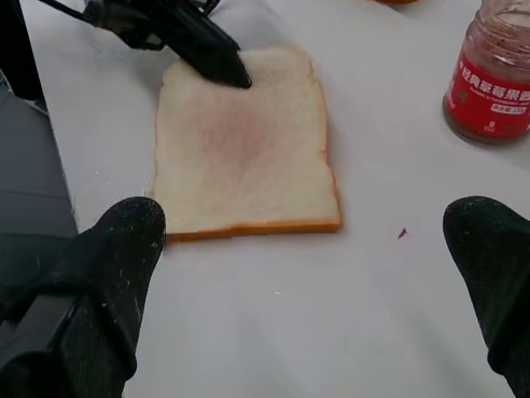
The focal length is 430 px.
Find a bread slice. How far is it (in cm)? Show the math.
Location: (242, 168)
Endpoints: (157, 148), (325, 138)
Apparent size = sqrt((325 - 157)**2 + (148 - 138)**2) = 168 px
True size ~ 10.9 cm
Distance from the camera = focal length * true size / apparent size = 430 * 10.9 / 168 = 27.9 cm
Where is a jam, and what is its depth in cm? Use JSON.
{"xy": [528, 30], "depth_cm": 21.2}
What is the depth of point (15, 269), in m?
0.30
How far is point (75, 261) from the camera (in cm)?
7.1
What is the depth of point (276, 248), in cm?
23.7
